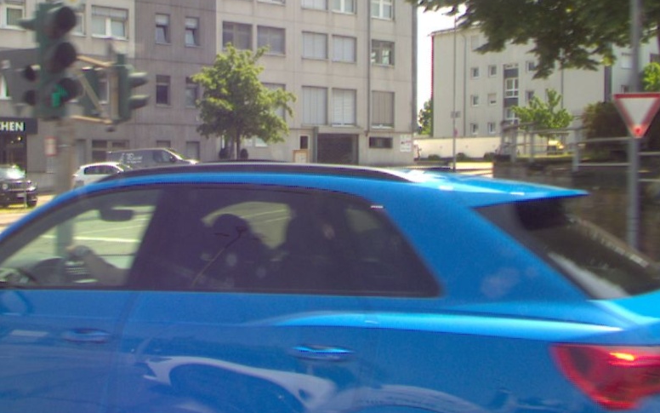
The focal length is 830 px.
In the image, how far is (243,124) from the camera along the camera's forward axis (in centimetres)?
4222

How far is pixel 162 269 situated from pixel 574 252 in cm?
164

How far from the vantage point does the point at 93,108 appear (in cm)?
1002

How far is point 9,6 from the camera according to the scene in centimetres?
4004

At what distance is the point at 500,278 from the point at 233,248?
96 cm

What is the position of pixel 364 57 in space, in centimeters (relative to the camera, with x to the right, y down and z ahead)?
(217, -969, 5723)

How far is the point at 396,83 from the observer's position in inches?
2340

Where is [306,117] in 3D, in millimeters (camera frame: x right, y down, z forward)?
(-1652, -5502, 54033)

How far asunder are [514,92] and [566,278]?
82.9 m

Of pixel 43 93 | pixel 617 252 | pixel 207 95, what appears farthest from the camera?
pixel 207 95

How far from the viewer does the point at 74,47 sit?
834 cm

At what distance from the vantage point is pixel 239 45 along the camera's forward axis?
5014 centimetres

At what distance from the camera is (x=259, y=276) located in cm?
344

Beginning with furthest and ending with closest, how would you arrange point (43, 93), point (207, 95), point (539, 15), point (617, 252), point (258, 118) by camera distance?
point (207, 95), point (258, 118), point (539, 15), point (43, 93), point (617, 252)

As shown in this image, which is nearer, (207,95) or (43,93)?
(43,93)

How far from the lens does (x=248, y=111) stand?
41.6 m

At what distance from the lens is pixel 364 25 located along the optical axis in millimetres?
57133

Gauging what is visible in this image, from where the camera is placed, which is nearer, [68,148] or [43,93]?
[43,93]

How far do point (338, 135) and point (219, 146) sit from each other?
465 inches

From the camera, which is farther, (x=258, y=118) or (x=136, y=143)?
(x=136, y=143)

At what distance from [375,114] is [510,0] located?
115 feet

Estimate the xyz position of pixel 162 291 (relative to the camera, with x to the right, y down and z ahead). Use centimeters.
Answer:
(-69, 34, 338)

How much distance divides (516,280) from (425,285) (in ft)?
0.89
